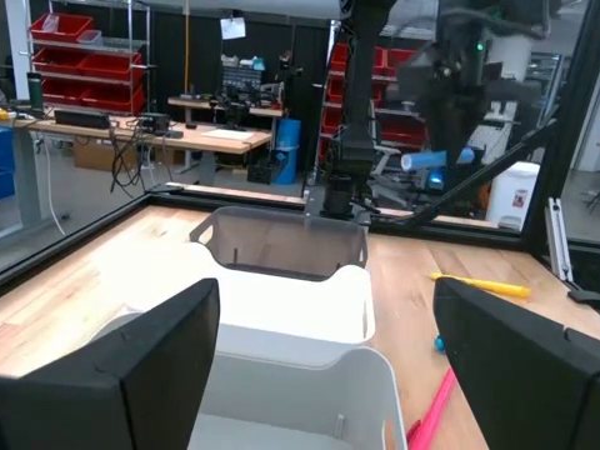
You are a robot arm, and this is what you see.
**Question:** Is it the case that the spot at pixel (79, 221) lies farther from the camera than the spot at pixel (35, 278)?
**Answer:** Yep

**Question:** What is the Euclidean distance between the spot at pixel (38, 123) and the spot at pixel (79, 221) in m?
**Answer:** 0.97

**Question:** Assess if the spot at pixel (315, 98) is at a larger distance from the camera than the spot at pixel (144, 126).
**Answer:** Yep

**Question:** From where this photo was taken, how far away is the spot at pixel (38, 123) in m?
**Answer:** 2.02

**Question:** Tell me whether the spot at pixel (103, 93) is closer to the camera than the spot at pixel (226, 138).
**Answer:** Nope

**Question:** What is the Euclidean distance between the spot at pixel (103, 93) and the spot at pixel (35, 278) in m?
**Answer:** 4.81

